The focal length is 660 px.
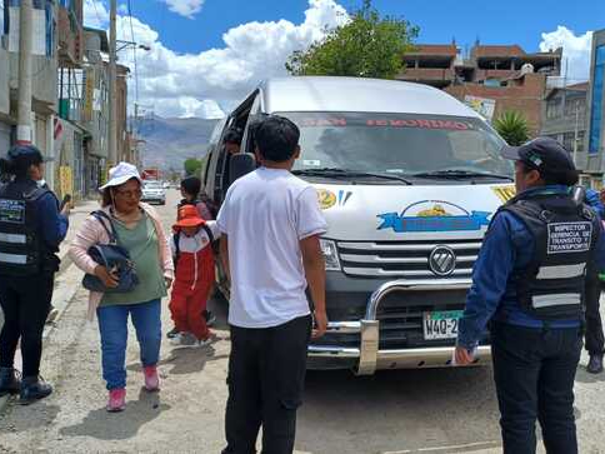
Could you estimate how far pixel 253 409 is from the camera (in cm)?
318

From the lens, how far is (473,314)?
2.97m

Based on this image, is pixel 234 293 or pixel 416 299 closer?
pixel 234 293

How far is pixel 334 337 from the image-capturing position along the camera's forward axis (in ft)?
13.6

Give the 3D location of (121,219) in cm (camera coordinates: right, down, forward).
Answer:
(-118, -5, 439)

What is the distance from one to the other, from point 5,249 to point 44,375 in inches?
52.9

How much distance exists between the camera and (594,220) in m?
3.09

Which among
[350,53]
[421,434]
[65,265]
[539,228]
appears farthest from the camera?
[350,53]

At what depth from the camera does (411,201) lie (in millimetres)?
4314

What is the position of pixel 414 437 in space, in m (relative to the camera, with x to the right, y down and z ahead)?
(0.69, 1.30, 4.07)

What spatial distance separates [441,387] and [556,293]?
7.34 ft

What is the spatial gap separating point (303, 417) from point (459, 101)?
329cm

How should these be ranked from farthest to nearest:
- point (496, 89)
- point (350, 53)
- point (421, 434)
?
1. point (496, 89)
2. point (350, 53)
3. point (421, 434)

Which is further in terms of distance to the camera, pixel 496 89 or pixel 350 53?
pixel 496 89

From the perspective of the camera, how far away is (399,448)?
3.91 metres

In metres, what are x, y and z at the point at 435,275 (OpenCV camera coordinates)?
(0.85, 0.31, 4.16)

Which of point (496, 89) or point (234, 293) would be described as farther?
point (496, 89)

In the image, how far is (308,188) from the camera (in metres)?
3.02

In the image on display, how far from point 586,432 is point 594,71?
50.8m

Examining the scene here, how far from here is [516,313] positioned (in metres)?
2.97

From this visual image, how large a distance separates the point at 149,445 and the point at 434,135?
316 centimetres

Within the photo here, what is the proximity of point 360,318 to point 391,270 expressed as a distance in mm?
359

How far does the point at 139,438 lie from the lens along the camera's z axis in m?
4.05
